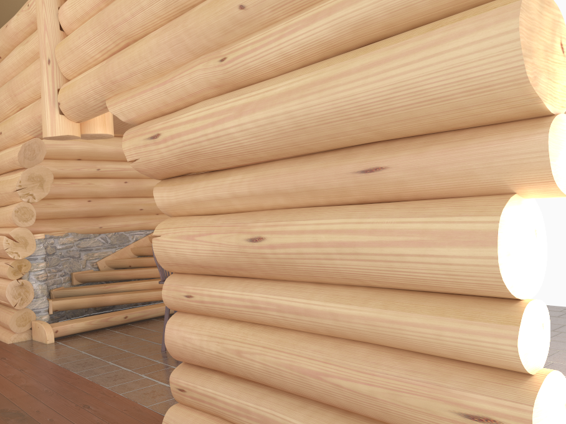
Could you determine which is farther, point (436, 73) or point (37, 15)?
point (37, 15)

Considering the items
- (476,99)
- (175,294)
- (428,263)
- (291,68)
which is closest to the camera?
(476,99)

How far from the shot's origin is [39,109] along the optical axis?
6424 mm

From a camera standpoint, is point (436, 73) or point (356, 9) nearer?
point (436, 73)

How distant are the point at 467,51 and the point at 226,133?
172 centimetres

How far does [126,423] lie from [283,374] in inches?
73.3

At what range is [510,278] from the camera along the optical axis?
2.29 m

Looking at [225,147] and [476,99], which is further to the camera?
[225,147]

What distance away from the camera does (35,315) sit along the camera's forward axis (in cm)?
795

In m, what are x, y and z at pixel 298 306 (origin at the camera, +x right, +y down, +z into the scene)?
(0.09, 0.55, 3.20)

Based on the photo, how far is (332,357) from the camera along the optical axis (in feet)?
9.90

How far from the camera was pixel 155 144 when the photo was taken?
169 inches

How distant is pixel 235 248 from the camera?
3583 millimetres

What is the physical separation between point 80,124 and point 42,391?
9.51ft

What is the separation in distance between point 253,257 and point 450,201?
53.9 inches

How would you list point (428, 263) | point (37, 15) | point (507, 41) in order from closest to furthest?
point (507, 41) < point (428, 263) < point (37, 15)

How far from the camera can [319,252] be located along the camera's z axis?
301 cm

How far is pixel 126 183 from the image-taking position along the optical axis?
10.3 metres

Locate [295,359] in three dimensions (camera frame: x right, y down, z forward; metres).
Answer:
(0.07, 0.85, 3.20)

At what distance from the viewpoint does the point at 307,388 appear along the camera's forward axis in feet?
10.3

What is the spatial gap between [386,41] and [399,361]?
5.15ft

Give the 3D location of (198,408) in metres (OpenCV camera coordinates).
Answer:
(-0.63, 1.47, 4.14)

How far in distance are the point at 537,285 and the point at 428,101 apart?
3.10 feet
